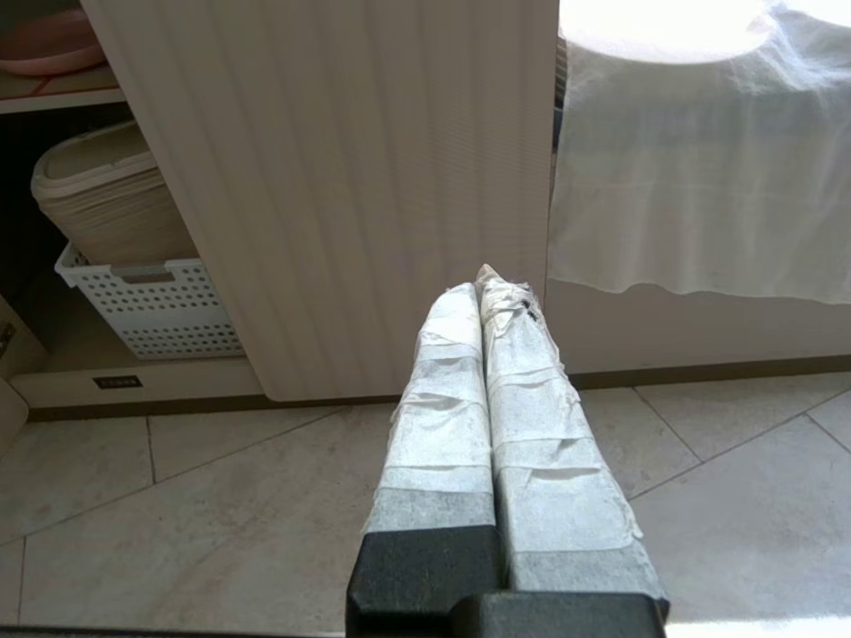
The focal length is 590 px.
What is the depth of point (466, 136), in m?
0.587
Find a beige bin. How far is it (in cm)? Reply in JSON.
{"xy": [99, 187], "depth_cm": 73.2}
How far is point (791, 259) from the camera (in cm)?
69.8
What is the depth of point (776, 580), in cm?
67.7
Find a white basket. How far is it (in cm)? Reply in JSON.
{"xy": [156, 301], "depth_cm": 83.9}
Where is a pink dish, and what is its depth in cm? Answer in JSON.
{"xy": [23, 53], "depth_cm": 74.8}
